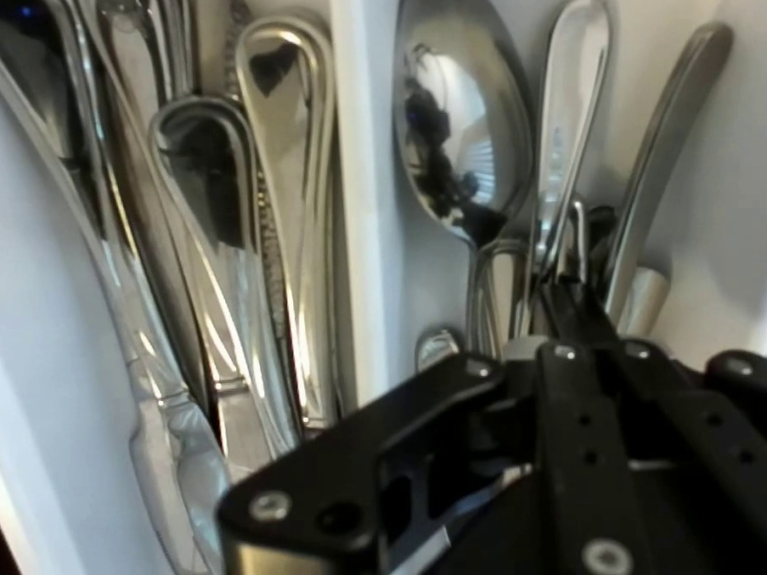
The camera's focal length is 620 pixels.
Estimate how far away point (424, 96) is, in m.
0.14
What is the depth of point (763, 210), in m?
0.15
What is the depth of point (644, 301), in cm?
17.5
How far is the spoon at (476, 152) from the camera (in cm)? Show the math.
Real span: about 3.2 cm
Endpoints: (401, 163), (532, 145)
Span in the image = sqrt((532 - 401)^2 + (163 - 145)^2) = 132 px
Depth = focal length * real span / span in the image = 620 * 3.2 / 132 = 15.0 cm
